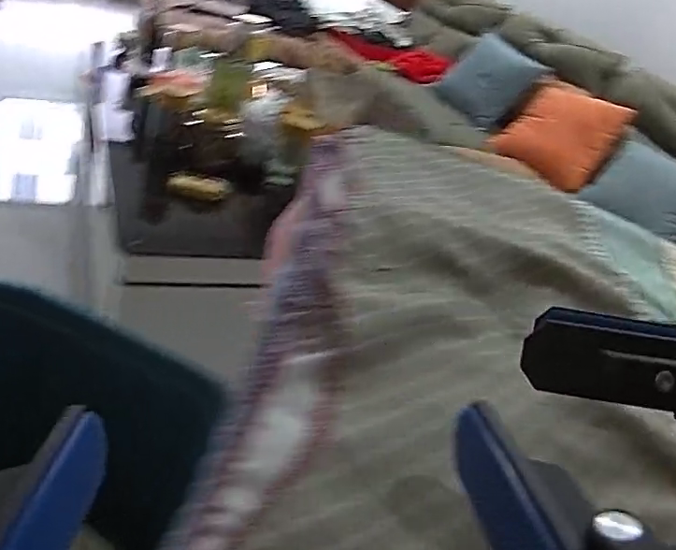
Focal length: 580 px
what is distance of the grey-green striped cloth at (422, 313) to the camera
Measure in centimeters. Reply in plain English.

The grey-green striped cloth at (422, 313) lies at roughly 25.7 cm from the camera.

What's the range from the camera to the cluttered coffee table at (207, 126)? Measure in centimeters. Reply in plain English.

Measured from the camera, the cluttered coffee table at (207, 126) is 102.8 cm away.

Report the depth value at the green sofa at (609, 79). Measure in centimeters. Reply in plain English.

The scene depth at the green sofa at (609, 79) is 192.7 cm.

What's the 3D distance the cluttered coffee table at (207, 126) to the grey-green striped cloth at (422, 313)? Measure in centimeters. Reply in plain English.

The actual distance between the cluttered coffee table at (207, 126) and the grey-green striped cloth at (422, 313) is close to 87.1 cm.

Which one is closer to the lens, the spot at (135, 14) or the spot at (84, 53), in this image? Reply in plain English.

Comparing the spot at (135, 14) and the spot at (84, 53), the smaller distance from the camera belongs to the spot at (84, 53).

The spot at (564, 284) and the spot at (398, 6): which of them is farther from the lens? Reply in plain English.

Measured from the camera, the farther of the spot at (564, 284) and the spot at (398, 6) is the spot at (398, 6).

Give the 3D distance separating the spot at (84, 53) and the green sofa at (609, 79). Measure in centimeters. Reply in plain English.

From the spot at (84, 53) to the green sofa at (609, 79) it is 251.3 cm.

What's the depth of the spot at (596, 269) in this frame? Measure in centimeters. Reply in plain English.

The spot at (596, 269) appears at a camera distance of 37.4 cm.

